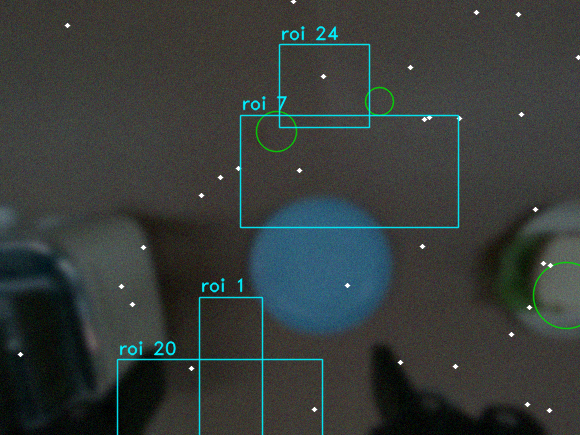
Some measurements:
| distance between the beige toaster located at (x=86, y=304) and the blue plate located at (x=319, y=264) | 29.6 centimetres. |
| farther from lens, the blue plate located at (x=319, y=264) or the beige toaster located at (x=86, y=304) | The blue plate. |
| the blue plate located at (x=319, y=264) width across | 20.2 centimetres. |
